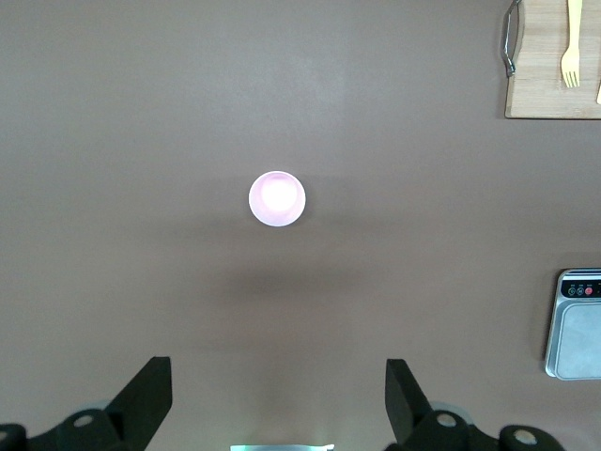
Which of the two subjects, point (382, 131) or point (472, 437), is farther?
point (382, 131)

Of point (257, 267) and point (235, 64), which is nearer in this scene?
point (235, 64)

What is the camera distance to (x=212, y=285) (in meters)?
0.604

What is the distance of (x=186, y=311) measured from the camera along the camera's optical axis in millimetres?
614

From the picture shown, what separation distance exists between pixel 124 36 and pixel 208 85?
13.3 cm

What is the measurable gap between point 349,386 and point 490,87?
55.1cm

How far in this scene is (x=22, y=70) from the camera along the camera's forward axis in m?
0.519

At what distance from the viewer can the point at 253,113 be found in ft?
1.786

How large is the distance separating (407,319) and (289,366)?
0.731 ft

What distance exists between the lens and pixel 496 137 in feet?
1.861

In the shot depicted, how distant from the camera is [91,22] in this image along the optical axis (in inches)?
19.99

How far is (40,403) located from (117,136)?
0.497m

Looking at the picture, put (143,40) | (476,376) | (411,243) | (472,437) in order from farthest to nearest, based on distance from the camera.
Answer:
1. (476,376)
2. (411,243)
3. (143,40)
4. (472,437)

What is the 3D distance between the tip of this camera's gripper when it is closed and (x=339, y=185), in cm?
43.6

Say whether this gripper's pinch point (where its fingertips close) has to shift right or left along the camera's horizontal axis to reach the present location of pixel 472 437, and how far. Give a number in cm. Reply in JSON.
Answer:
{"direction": "right", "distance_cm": 5.7}

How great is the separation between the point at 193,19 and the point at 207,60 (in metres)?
0.057

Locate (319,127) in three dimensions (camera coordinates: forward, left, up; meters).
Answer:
(0.553, -0.025, 0.155)

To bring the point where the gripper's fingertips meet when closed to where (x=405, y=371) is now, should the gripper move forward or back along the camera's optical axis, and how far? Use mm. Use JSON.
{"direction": "back", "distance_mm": 27}

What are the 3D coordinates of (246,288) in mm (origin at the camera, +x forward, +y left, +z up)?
(609, 95, -99)

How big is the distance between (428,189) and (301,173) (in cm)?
20.5

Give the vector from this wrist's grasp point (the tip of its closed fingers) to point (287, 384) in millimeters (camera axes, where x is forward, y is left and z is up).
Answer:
(489, 18, -217)

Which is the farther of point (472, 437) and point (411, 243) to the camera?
point (411, 243)

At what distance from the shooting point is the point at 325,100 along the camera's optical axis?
54.4 centimetres

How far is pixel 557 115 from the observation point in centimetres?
55.9

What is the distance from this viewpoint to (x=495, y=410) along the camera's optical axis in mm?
683

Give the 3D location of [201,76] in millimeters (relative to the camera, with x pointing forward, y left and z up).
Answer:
(530, 149, 224)

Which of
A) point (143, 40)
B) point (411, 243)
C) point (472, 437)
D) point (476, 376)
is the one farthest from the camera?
point (476, 376)
